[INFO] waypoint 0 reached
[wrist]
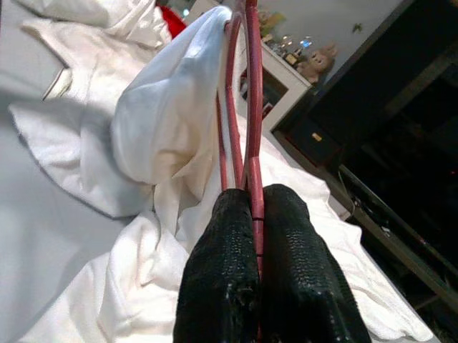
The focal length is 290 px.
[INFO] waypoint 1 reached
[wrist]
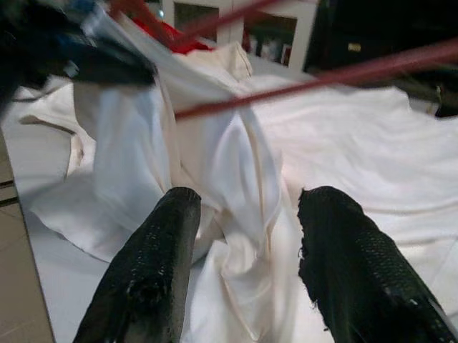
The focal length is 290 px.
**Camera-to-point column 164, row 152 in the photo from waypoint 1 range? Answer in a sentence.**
The estimated depth of point column 164, row 152 in the photo from waypoint 1 from the camera is 0.196 m.

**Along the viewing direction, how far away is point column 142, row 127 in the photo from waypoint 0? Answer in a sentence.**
The camera is separated from point column 142, row 127 in the photo from waypoint 0 by 0.240 m.

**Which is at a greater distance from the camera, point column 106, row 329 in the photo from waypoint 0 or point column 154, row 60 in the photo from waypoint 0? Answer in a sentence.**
Between point column 106, row 329 in the photo from waypoint 0 and point column 154, row 60 in the photo from waypoint 0, the object deeper in the scene is point column 154, row 60 in the photo from waypoint 0.

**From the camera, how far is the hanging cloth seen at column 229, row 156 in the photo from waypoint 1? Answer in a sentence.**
Relative to the camera, the hanging cloth seen at column 229, row 156 in the photo from waypoint 1 sits at a depth of 0.209 m.

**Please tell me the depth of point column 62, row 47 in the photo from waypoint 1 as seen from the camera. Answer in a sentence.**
Looking through the camera, point column 62, row 47 in the photo from waypoint 1 is about 0.153 m away.

